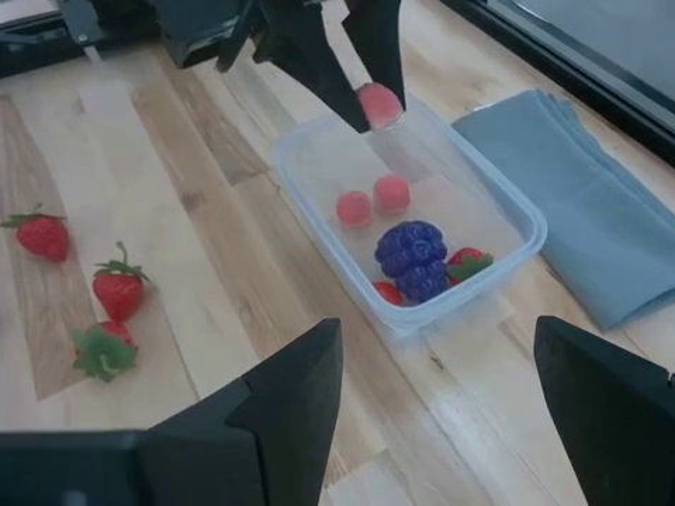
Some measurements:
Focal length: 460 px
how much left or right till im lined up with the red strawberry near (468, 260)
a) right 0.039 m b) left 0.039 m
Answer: a
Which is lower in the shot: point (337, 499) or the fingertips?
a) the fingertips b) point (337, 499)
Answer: b
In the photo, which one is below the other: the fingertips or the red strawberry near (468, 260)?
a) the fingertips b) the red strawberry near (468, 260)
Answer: a
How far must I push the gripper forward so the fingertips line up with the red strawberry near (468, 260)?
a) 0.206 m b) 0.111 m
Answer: a
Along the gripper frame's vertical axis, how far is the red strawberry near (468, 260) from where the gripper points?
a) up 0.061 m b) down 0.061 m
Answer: b
